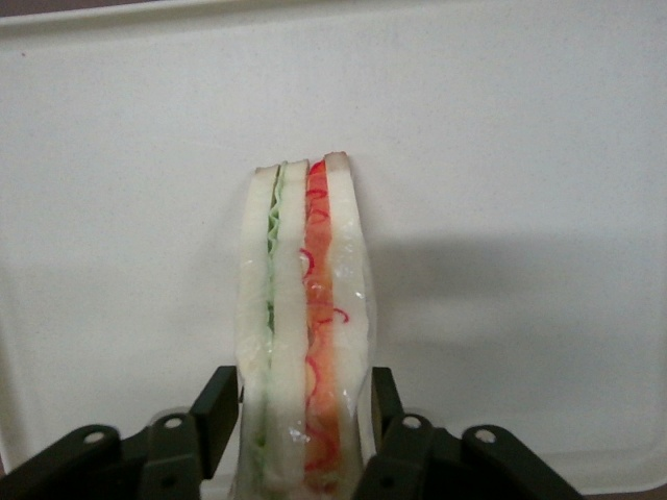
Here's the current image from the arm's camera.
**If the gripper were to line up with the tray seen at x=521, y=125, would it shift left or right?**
Right

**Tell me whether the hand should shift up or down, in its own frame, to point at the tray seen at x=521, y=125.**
Up

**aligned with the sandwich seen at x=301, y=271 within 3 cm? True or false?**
False

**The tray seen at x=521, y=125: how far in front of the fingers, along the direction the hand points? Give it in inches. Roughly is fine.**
About 2 in

